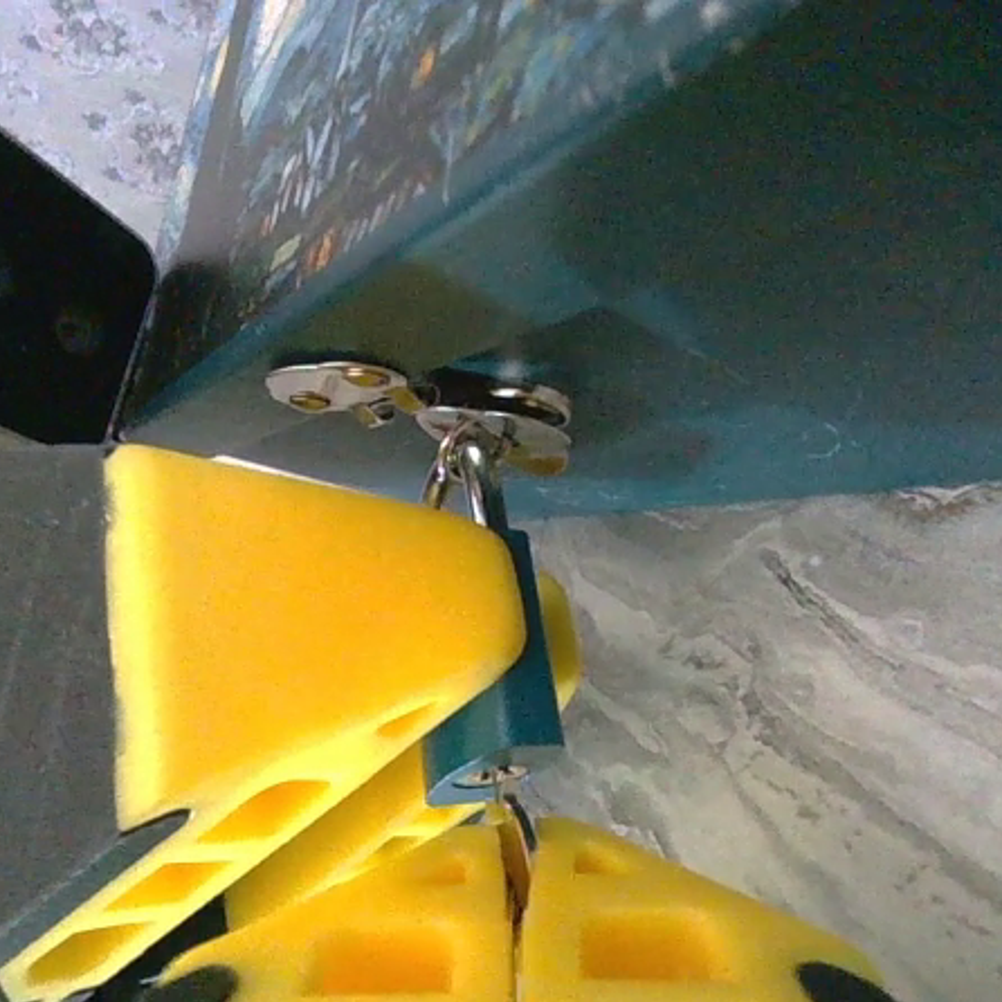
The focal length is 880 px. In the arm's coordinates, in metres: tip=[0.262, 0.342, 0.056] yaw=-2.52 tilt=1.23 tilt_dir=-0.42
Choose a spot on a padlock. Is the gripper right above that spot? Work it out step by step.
Padlock: at (506, 731)
Spot straight below the gripper: (516, 872)
Offset right in the picture ≈ 0.014 m
Offset up in the picture ≈ 0.011 m
Picture right, in the arm's axes = (cos(yaw), sin(yaw)) = (cos(-2.52), sin(-2.52)) = (-0.813, -0.582)
Picture up, in the arm's axes = (-sin(yaw), cos(yaw)) = (0.582, -0.813)
Move = offset right * picture right + offset up * picture up = 0.014 * (-0.813, -0.582) + 0.011 * (0.582, -0.813) = (-0.005, -0.017) m
Goal = tip + move = (0.262, 0.342) + (-0.005, -0.017) = (0.257, 0.325) m
Distance to move = sqrt((-0.005)^2 + (-0.017)^2) = 0.018 m
Lined up (within 0.02 m)? 0.018 < 0.02, so yes
